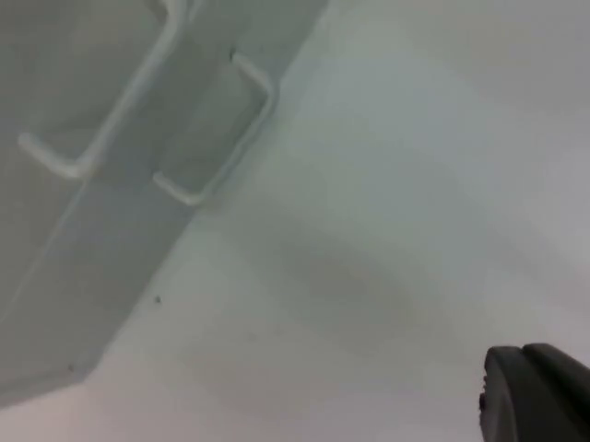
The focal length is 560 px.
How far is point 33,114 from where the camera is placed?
7.16 inches

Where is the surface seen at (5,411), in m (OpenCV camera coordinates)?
(-0.179, 0.110, 0.349)

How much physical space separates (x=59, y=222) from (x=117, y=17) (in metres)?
0.08

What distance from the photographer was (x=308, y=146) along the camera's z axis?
0.29 meters

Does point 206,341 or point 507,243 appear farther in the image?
point 206,341

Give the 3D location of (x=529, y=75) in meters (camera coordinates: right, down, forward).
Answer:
(0.106, -0.072, 0.261)

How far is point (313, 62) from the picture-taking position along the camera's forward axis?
296 millimetres

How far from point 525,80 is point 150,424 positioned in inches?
10.30

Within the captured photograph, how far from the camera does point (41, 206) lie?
21.1cm

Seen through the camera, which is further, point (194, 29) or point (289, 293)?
point (289, 293)

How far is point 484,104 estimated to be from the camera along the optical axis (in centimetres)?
26.7

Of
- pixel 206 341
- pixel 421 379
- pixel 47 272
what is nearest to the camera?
pixel 47 272

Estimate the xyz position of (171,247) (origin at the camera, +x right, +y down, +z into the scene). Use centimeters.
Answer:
(-7.1, 0.9, 31.5)

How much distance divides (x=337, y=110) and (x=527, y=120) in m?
0.09

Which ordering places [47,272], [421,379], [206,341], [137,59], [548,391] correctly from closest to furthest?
[548,391], [137,59], [47,272], [421,379], [206,341]

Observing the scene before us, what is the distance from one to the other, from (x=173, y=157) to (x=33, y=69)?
0.311 feet

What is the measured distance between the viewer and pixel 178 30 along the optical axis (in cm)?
21.6

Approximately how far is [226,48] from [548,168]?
0.15 meters

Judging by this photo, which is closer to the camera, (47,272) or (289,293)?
(47,272)

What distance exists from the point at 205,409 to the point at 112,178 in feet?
0.46

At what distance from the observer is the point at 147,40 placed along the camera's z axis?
20.5 cm

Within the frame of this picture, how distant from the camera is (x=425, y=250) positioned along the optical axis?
272mm

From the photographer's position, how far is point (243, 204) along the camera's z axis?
0.30m
